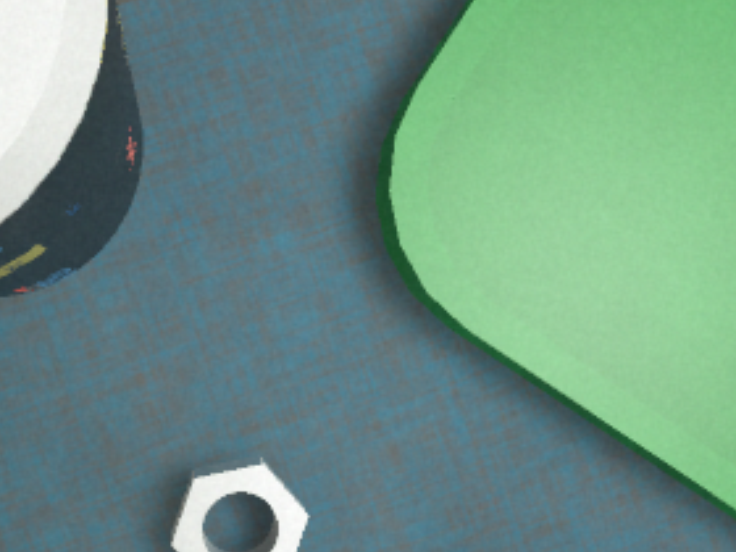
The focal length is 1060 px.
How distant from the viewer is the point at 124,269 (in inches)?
9.11

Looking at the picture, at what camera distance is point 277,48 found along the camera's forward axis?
23.9cm

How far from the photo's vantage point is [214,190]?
23.5 cm

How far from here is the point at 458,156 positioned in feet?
0.794

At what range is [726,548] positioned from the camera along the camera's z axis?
0.255m

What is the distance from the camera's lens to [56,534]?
22.7cm

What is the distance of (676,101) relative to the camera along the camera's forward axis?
0.252m

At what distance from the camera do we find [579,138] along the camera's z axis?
0.247 metres

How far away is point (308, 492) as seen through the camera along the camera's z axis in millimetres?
237
